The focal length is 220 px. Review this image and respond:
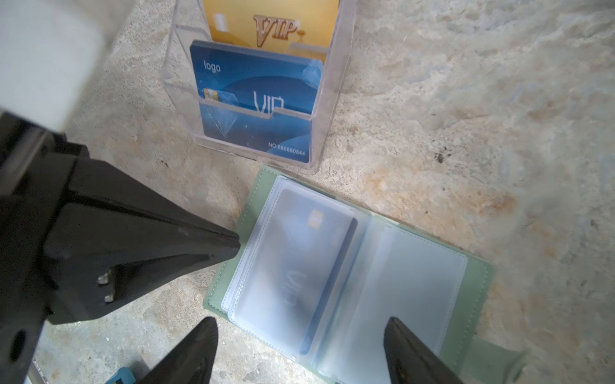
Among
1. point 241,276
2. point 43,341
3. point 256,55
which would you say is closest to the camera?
point 256,55

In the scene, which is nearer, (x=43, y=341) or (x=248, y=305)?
(x=248, y=305)

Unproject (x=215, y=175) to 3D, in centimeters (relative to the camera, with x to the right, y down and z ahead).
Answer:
(-6.5, -2.4, 17.3)

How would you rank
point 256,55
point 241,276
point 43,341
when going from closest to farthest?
point 256,55 → point 241,276 → point 43,341

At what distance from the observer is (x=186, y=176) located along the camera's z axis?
7.00 inches

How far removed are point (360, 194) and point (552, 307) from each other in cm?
12.3

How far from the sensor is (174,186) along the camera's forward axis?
0.586 feet

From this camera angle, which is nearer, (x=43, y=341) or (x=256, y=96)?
(x=256, y=96)

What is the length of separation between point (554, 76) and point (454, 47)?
0.062m

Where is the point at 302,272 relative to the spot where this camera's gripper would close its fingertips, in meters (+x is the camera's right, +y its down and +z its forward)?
(0.005, -0.011, 0.044)

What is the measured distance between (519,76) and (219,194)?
223 millimetres

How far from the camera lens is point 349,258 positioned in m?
0.136

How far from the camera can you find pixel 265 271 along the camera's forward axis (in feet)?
0.468

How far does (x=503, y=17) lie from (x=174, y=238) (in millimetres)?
248

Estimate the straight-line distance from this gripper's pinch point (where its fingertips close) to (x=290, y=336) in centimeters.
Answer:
4.8

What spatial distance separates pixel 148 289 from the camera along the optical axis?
0.381ft

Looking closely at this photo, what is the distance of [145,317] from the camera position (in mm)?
167

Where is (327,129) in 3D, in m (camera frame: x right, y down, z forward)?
(0.023, -0.055, 0.162)

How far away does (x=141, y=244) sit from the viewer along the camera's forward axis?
8.8cm

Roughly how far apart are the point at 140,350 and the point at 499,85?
0.313 meters

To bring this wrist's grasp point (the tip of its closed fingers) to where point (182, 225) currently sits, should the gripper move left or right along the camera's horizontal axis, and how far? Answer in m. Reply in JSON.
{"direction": "left", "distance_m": 0.056}

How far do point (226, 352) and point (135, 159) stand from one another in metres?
0.167

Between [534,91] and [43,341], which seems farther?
[43,341]

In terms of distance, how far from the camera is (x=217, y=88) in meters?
0.141

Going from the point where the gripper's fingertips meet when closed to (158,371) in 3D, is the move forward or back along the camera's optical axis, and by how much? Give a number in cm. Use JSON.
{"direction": "back", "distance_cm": 3.1}

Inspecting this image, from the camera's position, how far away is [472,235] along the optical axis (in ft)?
0.448

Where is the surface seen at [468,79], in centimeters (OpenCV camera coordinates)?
(11.9, -8.3, 14.9)
